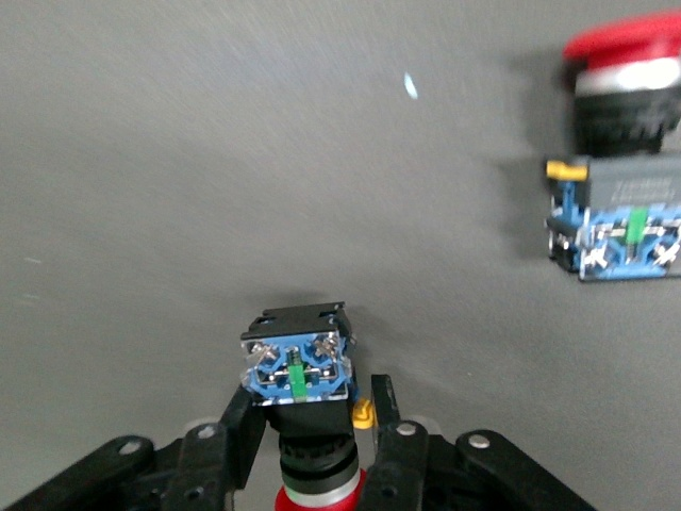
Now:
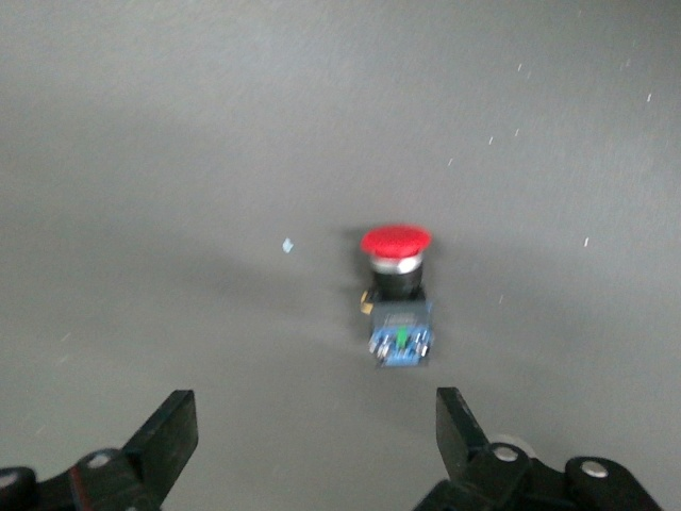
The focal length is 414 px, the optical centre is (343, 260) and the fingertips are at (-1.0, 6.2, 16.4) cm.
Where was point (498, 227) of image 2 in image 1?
out of view
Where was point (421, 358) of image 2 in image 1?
[669, 266]
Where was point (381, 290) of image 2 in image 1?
[588, 146]
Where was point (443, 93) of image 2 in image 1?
out of view
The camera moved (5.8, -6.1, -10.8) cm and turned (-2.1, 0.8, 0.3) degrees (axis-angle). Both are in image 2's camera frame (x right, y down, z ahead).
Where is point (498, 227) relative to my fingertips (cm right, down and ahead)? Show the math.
Match in image 1: out of view, so can't triangulate
Depth ≈ 24.5 cm
Right of the camera = (x - centre x) * depth / focal length = (498 - 343) * 24.5 / 414 = 9.2 cm
Down from the camera = (y - centre y) * depth / focal length = (227 - 260) * 24.5 / 414 = -2.0 cm
From the fingertips = (right, down, depth) - fingertips = (9.2, -2.0, 24.5) - (-1.0, 6.2, 16.4) = (10.2, -8.2, 8.1) cm
Between the fingers? no
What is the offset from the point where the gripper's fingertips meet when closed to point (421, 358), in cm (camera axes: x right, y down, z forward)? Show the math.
Match in image 1: (669, 266)
Lens distortion: small
Corrected for the turn = (669, 266) rotated by (2.1, -0.8, -0.3) degrees = (660, 249)
Parallax in x = 660 - 421 = 239 px
Pixels from centre = 660 - 343 = 317 px
Depth = (focal length * move right - pixels from centre * move ahead) / parallax = (414 * 5.8 - 317 * (-10.8)) / 239 = (2401.2 - (-3423.6)) / 239 = 5824.8 / 239 = 24.4 cm
Right of the camera = (x - centre x) * depth / focal length = (421 - 343) * 24.4 / 414 = 4.6 cm
Down from the camera = (y - centre y) * depth / focal length = (358 - 260) * 24.4 / 414 = 5.8 cm
From the fingertips = (right, down, depth) - fingertips = (4.6, 5.8, 24.4) - (-1.0, 6.2, 16.4) = (5.6, -0.4, 8.0) cm
Between the fingers? no
